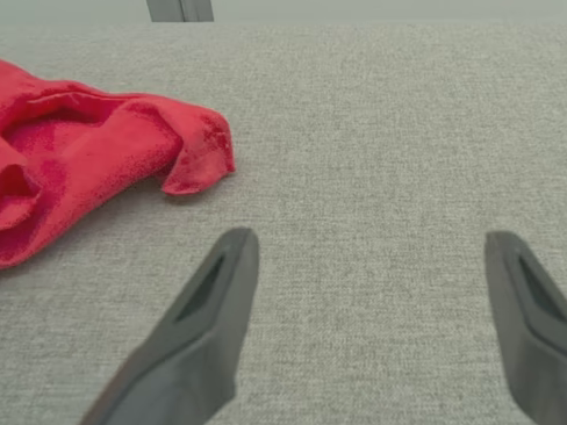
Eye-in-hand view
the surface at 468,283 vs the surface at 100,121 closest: surface at 468,283
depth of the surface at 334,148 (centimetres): 26
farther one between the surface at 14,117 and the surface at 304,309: surface at 14,117
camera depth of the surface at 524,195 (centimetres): 22
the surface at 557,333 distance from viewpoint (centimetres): 8
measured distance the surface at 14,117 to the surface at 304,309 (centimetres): 15
